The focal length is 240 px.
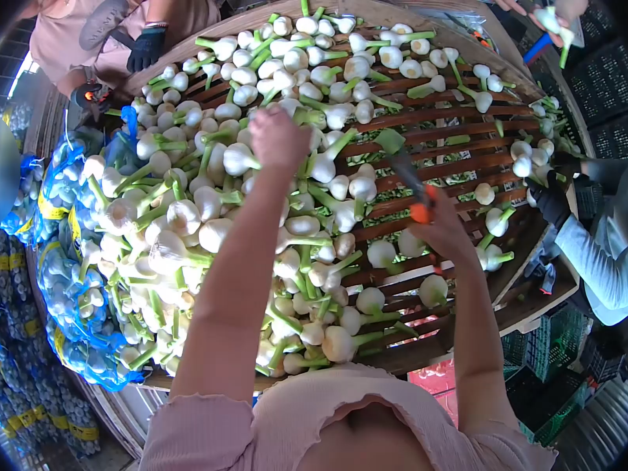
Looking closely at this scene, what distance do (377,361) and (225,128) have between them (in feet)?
1.908

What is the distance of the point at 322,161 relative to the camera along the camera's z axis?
0.435 m

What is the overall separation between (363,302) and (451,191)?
1.000 feet

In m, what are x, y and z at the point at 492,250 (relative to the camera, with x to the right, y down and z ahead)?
(0.400, 0.030, 0.435)

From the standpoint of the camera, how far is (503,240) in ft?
1.550

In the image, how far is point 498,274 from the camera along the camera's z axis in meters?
0.427

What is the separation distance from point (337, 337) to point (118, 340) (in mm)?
646

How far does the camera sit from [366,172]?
1.465 feet

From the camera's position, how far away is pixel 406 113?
0.467m

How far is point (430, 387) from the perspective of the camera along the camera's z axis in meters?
1.239

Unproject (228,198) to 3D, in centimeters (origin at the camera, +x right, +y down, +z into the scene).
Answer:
(-13.4, -5.9, 36.3)

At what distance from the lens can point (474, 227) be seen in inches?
19.21

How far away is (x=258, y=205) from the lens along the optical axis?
0.253 metres

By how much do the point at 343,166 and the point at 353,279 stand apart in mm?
239

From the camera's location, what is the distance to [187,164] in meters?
0.444

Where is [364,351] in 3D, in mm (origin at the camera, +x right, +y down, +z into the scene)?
(115, 260, 494)

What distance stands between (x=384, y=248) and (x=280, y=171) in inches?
11.53
